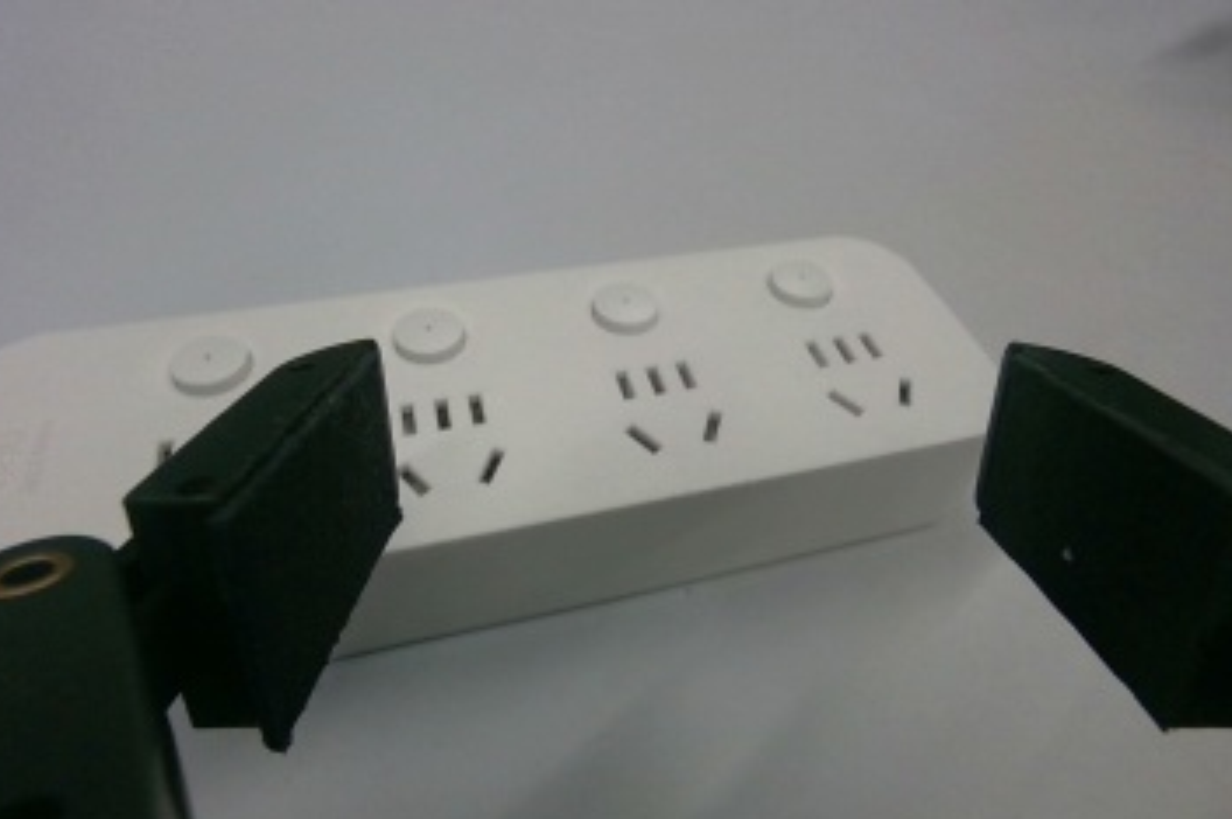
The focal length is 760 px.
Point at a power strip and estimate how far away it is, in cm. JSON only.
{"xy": [680, 418], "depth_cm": 14.5}
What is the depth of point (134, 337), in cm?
15.0
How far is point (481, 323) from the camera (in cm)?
16.0
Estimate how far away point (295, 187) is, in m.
0.25
